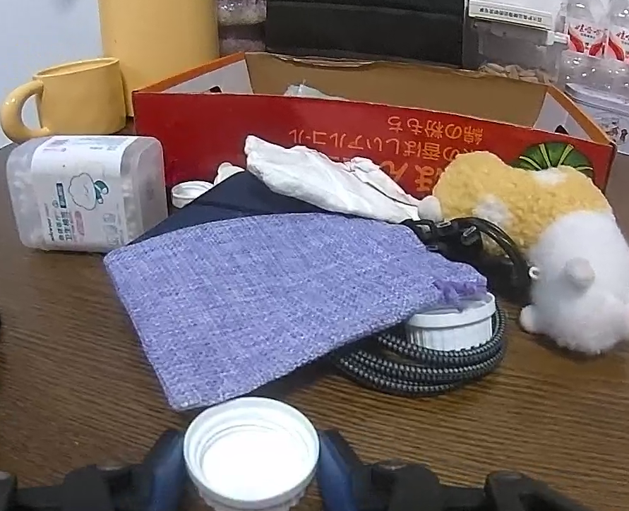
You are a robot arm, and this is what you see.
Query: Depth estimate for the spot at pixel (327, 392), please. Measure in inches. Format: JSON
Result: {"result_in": 7.8}
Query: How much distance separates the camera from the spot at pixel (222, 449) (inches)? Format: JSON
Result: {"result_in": 5.1}
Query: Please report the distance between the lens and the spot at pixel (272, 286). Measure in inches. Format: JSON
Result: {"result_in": 8.4}
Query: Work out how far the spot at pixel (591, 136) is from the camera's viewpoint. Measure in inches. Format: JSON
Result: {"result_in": 13.0}
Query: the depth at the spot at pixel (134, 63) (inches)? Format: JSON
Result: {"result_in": 21.2}
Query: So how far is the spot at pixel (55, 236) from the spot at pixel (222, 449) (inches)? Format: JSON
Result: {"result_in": 8.0}
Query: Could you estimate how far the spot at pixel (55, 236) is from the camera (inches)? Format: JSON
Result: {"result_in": 10.9}
